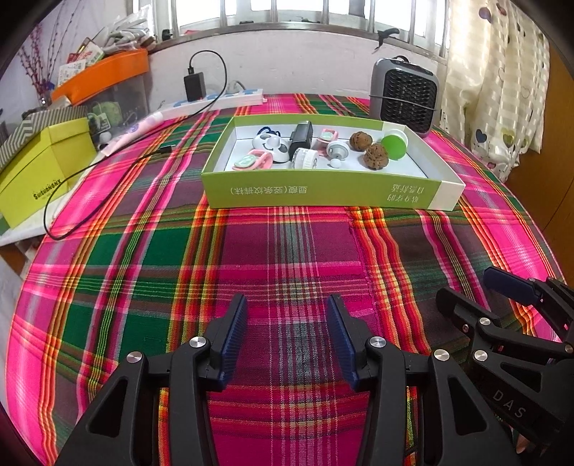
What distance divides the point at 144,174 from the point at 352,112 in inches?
15.41

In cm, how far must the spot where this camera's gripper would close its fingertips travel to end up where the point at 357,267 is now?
5.2

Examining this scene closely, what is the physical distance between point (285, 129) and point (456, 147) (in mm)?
353

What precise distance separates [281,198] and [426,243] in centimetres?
12.4

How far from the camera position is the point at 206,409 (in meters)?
0.050

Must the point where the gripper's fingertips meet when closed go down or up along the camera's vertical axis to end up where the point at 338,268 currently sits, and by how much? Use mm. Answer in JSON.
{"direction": "up", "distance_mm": 19}

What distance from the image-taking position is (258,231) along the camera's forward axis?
16.2 centimetres

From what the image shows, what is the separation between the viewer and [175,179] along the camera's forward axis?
212 mm

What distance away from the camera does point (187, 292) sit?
13.0 centimetres

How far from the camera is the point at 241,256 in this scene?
0.487ft

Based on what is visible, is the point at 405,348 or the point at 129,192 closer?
the point at 405,348

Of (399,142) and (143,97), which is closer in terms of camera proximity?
(399,142)

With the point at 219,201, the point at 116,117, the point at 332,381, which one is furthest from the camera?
the point at 116,117

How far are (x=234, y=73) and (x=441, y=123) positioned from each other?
0.680 metres

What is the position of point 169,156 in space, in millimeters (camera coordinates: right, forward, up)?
(-159, 253, 118)

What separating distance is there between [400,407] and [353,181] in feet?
0.489

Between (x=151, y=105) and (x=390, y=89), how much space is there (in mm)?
644

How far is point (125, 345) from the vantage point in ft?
0.335

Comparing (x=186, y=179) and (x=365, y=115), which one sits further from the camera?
(x=365, y=115)

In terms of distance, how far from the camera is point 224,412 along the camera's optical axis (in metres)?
0.085

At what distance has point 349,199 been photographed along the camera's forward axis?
0.172 meters

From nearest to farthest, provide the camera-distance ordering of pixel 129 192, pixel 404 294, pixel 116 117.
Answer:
pixel 404 294, pixel 129 192, pixel 116 117

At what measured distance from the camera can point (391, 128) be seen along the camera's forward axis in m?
0.251

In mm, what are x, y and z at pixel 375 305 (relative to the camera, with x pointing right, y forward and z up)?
(54, 123, -38)

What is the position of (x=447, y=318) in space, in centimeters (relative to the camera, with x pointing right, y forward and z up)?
(10.8, 11.4, -5.0)

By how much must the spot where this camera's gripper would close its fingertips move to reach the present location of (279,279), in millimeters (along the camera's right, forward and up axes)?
(-4, 7, 13)

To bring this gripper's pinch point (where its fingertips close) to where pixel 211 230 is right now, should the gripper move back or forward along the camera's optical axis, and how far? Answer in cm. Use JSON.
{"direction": "forward", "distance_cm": 3.2}
